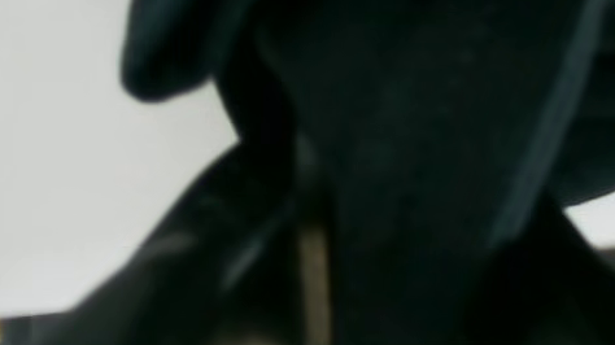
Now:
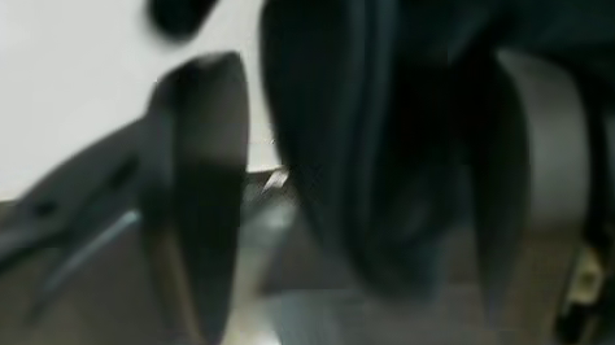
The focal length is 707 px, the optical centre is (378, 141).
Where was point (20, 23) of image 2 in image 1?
out of view
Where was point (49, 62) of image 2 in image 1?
out of view
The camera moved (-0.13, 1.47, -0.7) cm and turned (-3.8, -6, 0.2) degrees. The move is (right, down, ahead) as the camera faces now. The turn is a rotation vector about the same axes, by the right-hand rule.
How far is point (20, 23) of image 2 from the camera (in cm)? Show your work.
In image 1: out of view, so can't triangulate
Estimated depth: about 16.0 cm
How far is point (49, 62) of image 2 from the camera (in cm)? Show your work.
In image 1: out of view, so can't triangulate
Estimated depth: about 16.4 cm
